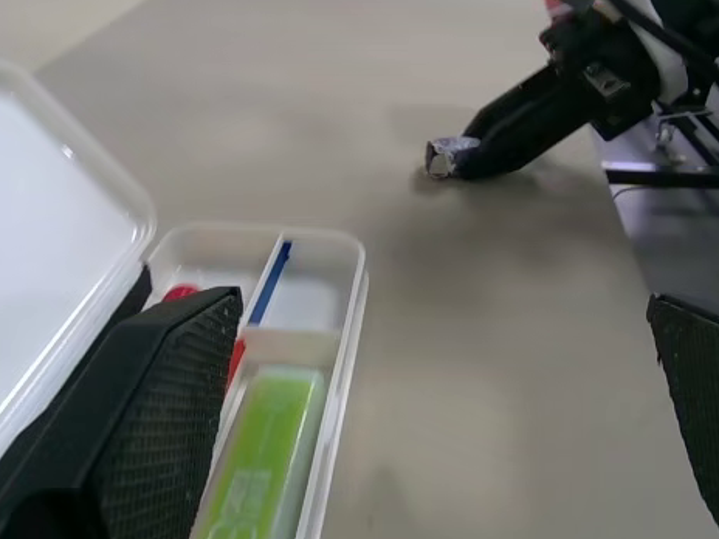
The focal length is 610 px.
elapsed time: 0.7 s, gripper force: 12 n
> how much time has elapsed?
0.7 s have elapsed.
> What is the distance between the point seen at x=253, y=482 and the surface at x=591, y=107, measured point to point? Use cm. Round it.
22 centimeters.
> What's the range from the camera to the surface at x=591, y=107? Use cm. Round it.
27 centimeters.
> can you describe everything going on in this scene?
an open white plastic case with divided compartments sits on a pale tabletop, holding a green and clear item plus some red and blue bits. black textured gripper fingers show at the left and right edges. another dark robotic-looking arm with a silvery tip reaches in from the upper right.
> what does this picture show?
a gripper's view of an open white compartment box on a light table, with another black mechanical arm nearby.
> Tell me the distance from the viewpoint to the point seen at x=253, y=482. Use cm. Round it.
15 centimeters.
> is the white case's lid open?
yes, it's open
